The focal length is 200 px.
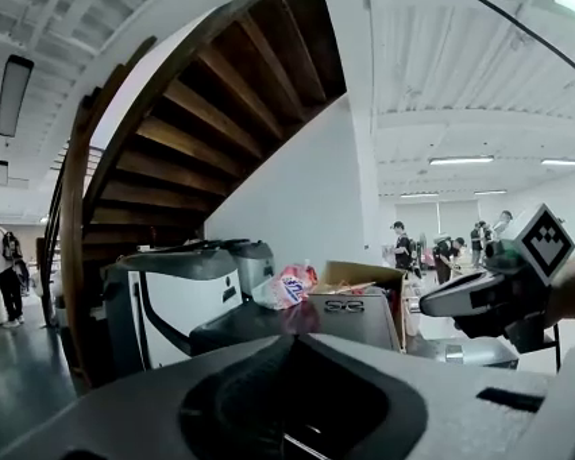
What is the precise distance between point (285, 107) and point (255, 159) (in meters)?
0.591

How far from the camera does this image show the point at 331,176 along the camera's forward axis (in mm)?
1862

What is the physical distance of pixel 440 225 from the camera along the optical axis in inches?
191.71

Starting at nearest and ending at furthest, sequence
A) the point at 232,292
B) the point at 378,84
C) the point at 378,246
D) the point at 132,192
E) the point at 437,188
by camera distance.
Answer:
the point at 232,292
the point at 132,192
the point at 378,84
the point at 378,246
the point at 437,188

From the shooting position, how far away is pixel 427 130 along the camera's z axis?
2.429 m

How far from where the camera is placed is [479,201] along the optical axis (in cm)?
445.1

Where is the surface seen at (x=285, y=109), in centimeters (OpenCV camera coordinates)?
(-2.1, -105.9, 165.0)

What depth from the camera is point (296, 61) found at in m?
1.253

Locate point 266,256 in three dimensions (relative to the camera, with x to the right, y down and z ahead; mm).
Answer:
(-176, 227, 1693)

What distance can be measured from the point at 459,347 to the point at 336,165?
5.503 feet

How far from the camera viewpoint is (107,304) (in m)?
0.812

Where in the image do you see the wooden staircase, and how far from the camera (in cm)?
[212, 95], 119.5 cm

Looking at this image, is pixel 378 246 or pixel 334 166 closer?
pixel 334 166

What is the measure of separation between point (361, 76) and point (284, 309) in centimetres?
173.3

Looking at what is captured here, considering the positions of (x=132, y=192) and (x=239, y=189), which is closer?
(x=132, y=192)

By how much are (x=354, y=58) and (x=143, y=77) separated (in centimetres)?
142.4

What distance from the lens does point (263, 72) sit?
1.195 meters

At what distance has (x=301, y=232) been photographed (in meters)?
1.943
